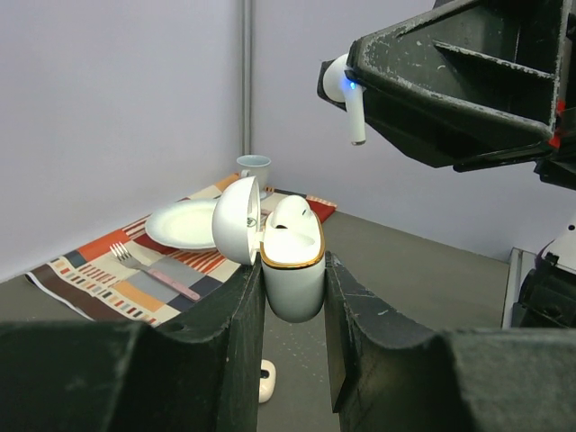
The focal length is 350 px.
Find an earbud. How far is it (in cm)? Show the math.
Position in the image: (340, 89)
Edge pixels: (331, 64), (365, 131)
Span in pixels = √((365 - 331)² + (131 - 64)²) = 75 px
True span ≈ 2.7 cm
Depth = focal length · true span / span in pixels = 350 · 2.7 / 75 = 12.6 cm
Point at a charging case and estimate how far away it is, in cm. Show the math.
Position in the image: (289, 242)
Edge pixels: (228, 186), (323, 294)
Span in pixels = √((323 - 228)² + (294 - 186)²) = 144 px
True span ≈ 5.1 cm
Depth = focal length · true span / span in pixels = 350 · 5.1 / 144 = 12.4 cm
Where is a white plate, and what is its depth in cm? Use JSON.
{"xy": [181, 225], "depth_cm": 72.7}
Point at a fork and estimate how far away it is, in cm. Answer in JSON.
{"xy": [119, 249], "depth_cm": 65.6}
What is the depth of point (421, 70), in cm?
12.3
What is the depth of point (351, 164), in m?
0.873
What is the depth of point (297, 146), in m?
0.942
